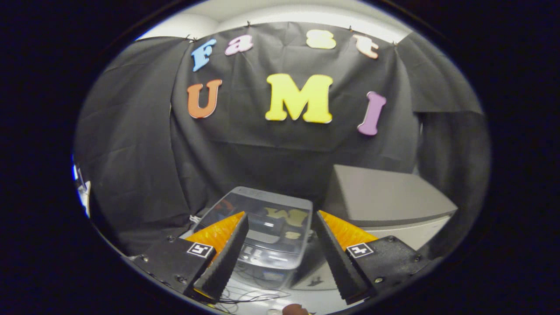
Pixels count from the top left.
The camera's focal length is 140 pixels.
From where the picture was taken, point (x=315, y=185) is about 61.2 cm away.
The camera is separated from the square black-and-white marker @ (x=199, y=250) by 5.8 cm.
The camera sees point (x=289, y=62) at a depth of 44.8 cm.
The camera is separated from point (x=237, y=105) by 55.1 cm.
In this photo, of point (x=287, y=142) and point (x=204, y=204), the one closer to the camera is point (x=287, y=142).
